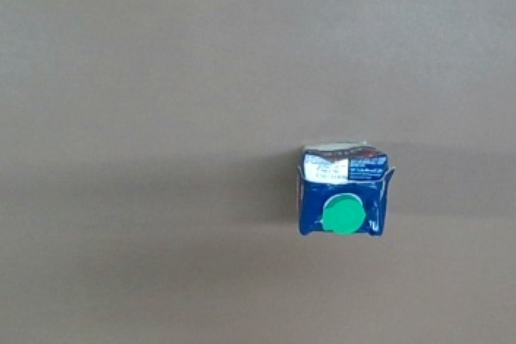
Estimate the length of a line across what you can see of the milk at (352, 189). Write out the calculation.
Real size ~ 7.1 cm
Endpoints: (298, 189), (388, 189)
Size in the image = 388 - 298 = 90 px
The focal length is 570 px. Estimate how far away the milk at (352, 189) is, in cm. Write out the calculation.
Depth = focal length * real size / size in the image = 570 * 7.1 / 90 = 45.0 cm
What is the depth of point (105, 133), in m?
0.643
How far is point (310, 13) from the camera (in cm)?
62.3
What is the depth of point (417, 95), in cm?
63.6
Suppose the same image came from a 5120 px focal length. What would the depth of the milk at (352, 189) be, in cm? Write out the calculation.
Depth = focal length * real size / size in the image = 5120 * 7.1 / 90 = 403.9 cm
